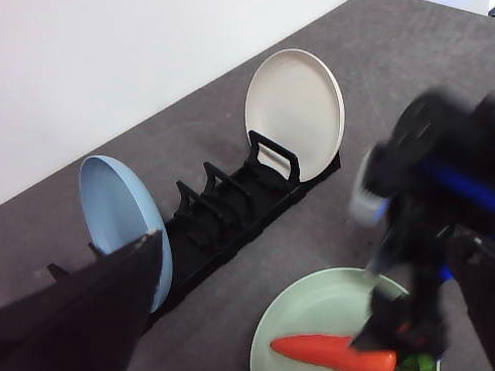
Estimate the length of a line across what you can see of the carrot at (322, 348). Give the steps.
Physical size ≈ 13.0 cm
Edges: (281, 337), (394, 368)
Apparent size = √((394 - 281)² + (368 - 337)²) = 117 px
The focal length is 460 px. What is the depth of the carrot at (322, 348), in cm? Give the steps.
Distance = focal length · physical size / apparent size = 460 · 13.0 / 117 = 51.1 cm
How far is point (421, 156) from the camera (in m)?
0.289
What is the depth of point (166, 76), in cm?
91.6
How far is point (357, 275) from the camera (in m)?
0.562
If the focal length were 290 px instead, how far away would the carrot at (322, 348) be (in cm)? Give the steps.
Distance = focal length · physical size / apparent size = 290 · 13.0 / 117 = 32.2 cm
